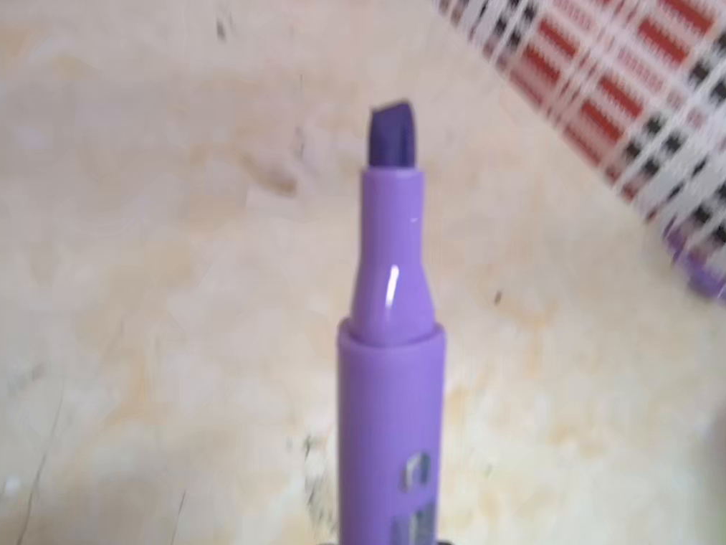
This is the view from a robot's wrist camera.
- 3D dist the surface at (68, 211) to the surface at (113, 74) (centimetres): 13.4
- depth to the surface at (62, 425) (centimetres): 21.4
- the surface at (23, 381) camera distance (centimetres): 21.9
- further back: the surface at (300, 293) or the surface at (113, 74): surface at (113, 74)
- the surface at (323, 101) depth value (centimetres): 45.1
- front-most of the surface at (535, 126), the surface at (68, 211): surface at (68, 211)
